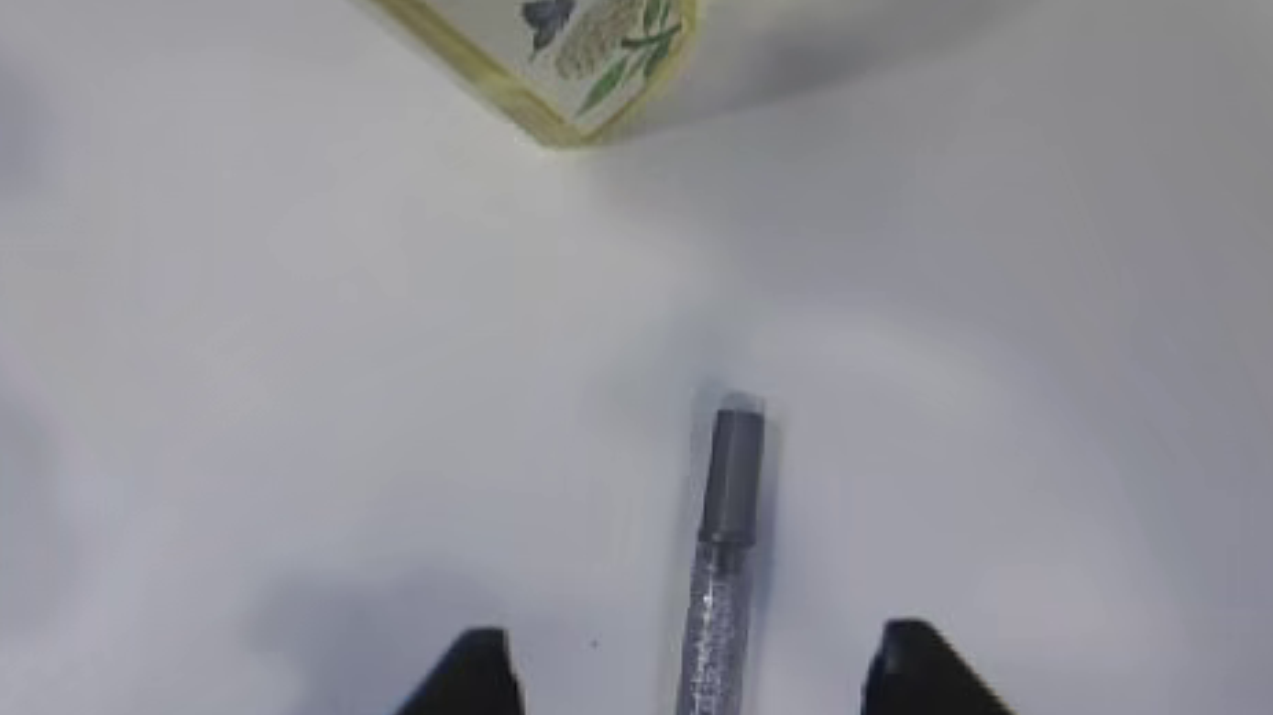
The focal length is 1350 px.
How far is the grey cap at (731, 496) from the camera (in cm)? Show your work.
Actual size: about 3.2 cm
Endpoints: (726, 544), (742, 410)
Apparent size = sqrt((742 - 726)^2 + (544 - 410)^2) = 135 px
Depth = focal length * actual size / apparent size = 1350 * 3.2 / 135 = 32.0 cm
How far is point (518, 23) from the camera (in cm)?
27.7
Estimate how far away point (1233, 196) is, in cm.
31.8
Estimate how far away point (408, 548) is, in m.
0.35
